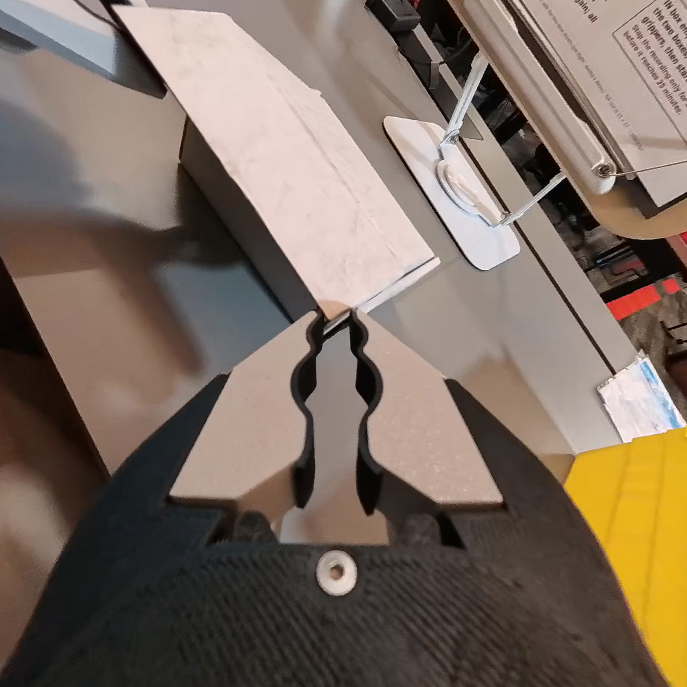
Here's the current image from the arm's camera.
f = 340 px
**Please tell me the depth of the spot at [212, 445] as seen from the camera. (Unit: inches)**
Approximately 2.9 inches.

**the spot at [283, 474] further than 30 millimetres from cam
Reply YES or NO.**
YES.

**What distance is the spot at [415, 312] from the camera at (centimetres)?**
Approximately 29.9 centimetres.

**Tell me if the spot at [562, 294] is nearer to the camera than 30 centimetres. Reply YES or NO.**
NO.

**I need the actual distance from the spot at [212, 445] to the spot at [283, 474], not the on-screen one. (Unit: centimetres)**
Approximately 1.8 centimetres.

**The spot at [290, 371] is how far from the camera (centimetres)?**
Approximately 9.6 centimetres.

